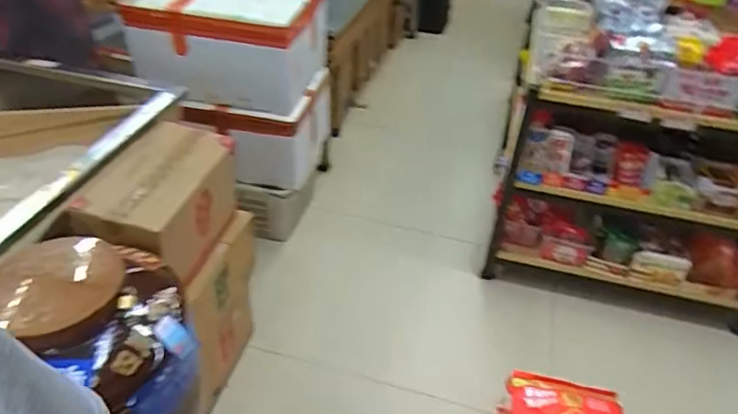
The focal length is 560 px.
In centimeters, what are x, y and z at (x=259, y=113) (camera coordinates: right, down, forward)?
(-40.9, -34.7, 207.8)

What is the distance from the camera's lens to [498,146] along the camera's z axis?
107.13 inches

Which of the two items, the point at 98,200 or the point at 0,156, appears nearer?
the point at 98,200

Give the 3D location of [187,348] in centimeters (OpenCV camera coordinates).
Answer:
(-34.0, 26.5, 104.5)

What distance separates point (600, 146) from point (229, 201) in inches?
53.17

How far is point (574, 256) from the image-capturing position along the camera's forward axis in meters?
2.144

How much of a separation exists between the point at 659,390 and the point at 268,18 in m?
2.205

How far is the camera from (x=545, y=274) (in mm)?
2248

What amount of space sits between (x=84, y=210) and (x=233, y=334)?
703 mm

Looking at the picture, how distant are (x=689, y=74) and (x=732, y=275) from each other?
917mm

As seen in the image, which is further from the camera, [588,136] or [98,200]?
[588,136]

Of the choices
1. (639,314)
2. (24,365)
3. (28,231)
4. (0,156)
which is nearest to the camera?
(24,365)

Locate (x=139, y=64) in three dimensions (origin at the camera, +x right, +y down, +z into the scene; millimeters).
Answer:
(-1007, -627, 2446)

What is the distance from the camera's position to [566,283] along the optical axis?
2.277 meters

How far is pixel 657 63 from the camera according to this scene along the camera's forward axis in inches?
70.72

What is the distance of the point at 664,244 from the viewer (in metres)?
2.148

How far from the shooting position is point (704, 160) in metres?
2.092

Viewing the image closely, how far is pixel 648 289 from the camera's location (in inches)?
86.10

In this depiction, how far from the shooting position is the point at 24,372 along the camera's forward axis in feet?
1.076

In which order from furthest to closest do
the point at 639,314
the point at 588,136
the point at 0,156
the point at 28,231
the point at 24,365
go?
the point at 639,314 → the point at 588,136 → the point at 0,156 → the point at 28,231 → the point at 24,365

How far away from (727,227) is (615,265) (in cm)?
39.3

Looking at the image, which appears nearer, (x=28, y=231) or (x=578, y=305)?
(x=28, y=231)

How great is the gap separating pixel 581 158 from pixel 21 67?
1.911 metres
